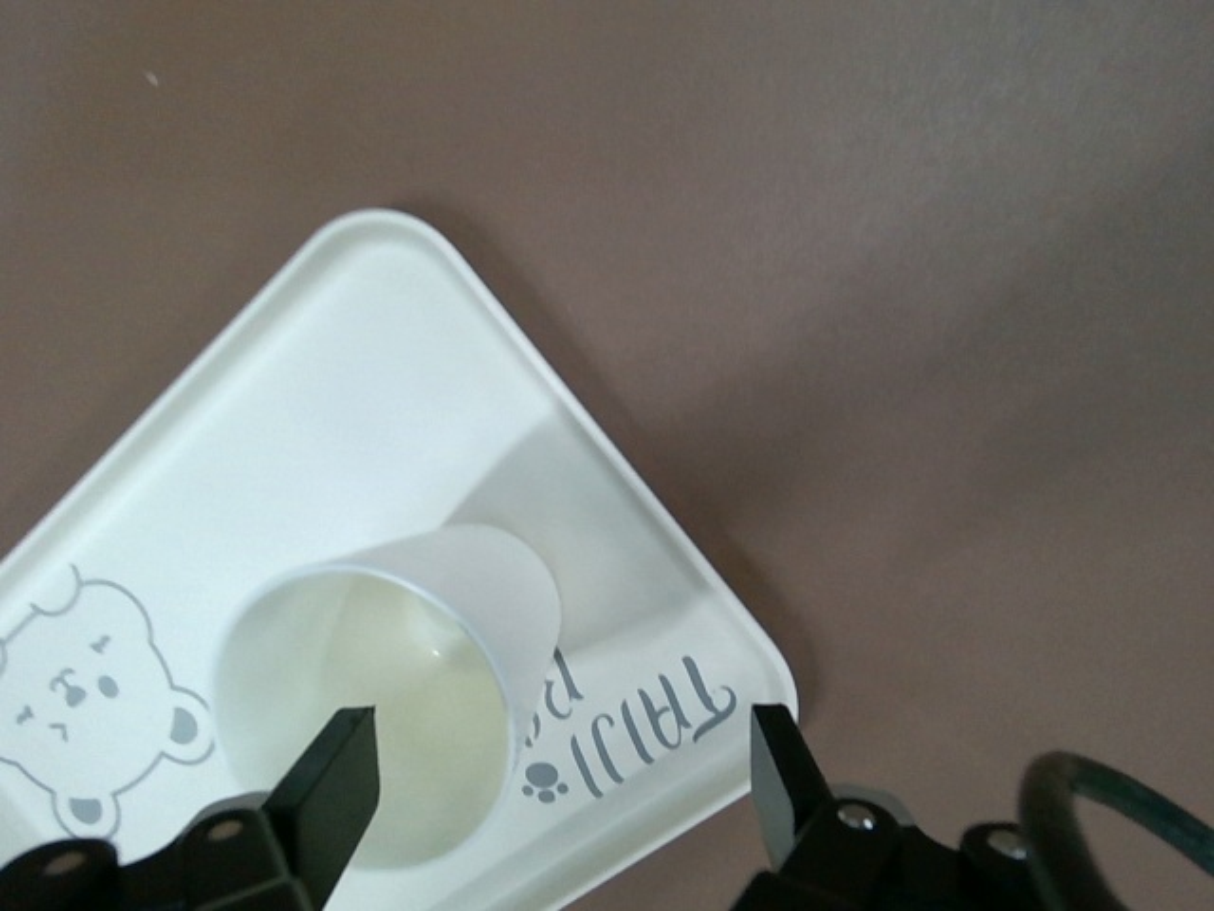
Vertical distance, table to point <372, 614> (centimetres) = 2.9
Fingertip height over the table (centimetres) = 7.9
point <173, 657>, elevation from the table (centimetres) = 0.0
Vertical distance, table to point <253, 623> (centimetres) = 8.4
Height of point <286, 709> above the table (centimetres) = 7.4
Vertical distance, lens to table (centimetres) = 22.7
